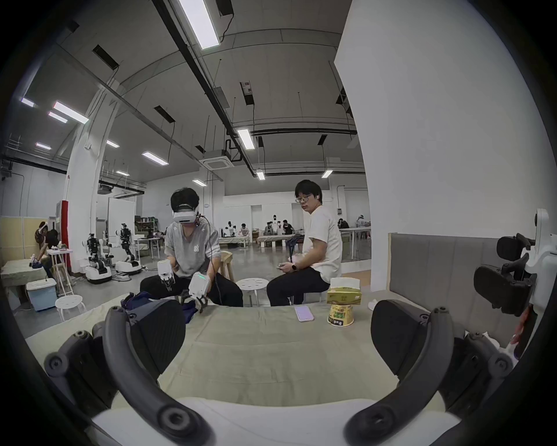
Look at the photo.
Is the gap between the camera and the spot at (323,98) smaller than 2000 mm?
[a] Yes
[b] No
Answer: b
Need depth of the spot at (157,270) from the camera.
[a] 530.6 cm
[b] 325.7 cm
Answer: b
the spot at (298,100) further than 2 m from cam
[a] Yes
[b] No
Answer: a
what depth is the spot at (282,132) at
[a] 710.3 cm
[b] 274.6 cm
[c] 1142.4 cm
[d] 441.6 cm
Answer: d
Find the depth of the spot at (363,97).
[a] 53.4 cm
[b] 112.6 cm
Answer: b
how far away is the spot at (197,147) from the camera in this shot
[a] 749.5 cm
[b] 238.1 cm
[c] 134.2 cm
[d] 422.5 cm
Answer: a
